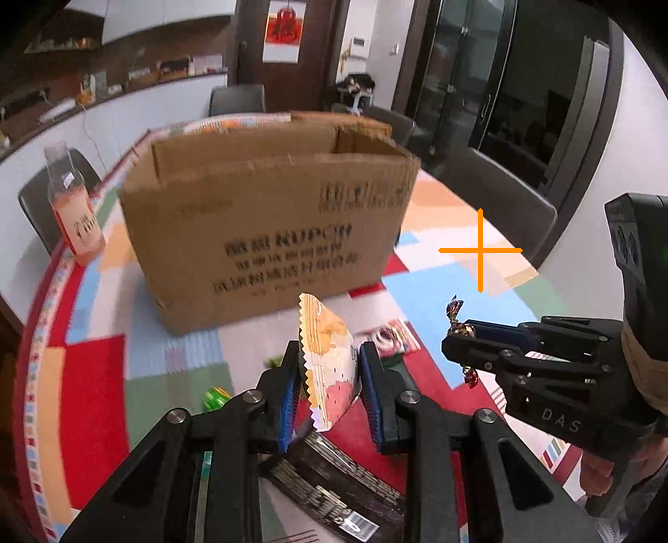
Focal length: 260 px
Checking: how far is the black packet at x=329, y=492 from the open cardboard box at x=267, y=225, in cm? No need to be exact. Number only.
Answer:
19
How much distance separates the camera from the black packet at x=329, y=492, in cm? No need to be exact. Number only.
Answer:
13
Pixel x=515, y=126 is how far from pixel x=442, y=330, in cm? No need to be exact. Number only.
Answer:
354
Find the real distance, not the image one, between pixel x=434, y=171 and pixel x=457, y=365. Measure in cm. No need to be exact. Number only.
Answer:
178
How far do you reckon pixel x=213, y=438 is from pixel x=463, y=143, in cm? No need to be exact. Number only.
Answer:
181
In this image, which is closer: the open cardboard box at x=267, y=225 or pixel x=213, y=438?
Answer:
pixel x=213, y=438
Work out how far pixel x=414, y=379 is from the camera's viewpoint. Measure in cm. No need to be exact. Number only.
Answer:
22
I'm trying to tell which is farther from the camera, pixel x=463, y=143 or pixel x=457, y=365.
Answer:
pixel x=463, y=143
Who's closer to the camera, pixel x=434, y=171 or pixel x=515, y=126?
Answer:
pixel x=434, y=171
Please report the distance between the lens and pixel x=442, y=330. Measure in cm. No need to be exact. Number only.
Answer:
27
